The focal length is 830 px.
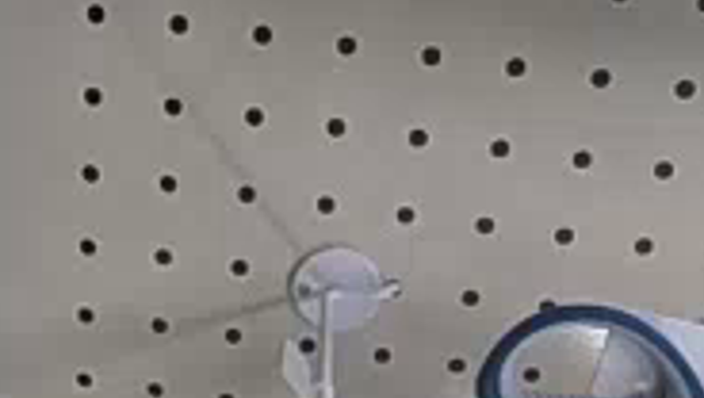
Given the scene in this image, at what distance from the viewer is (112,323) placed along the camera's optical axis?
31.8 cm

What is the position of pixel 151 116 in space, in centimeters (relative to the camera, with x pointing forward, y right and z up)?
(29.2, -7.2, 2.9)

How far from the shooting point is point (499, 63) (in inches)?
11.23

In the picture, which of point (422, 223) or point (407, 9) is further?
point (422, 223)

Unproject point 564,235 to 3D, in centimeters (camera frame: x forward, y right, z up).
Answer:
(30.5, 7.6, -1.3)

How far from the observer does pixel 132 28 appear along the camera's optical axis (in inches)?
11.11

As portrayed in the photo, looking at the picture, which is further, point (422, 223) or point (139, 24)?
point (422, 223)

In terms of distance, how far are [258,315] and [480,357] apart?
0.086m

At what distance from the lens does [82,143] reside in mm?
295

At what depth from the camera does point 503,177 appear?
0.298m

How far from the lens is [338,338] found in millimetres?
319

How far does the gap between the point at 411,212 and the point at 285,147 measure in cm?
5.2

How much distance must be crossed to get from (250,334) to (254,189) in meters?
0.059

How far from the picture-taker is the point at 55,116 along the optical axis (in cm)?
29.3

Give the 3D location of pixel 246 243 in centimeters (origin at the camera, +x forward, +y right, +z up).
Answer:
(30.7, -3.9, -1.6)

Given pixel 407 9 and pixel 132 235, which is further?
pixel 132 235

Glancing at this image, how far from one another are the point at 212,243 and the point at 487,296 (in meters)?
0.104

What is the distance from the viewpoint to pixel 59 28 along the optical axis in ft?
0.927

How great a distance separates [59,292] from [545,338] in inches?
7.32

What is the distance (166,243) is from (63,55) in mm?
77

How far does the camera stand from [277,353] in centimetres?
32.1
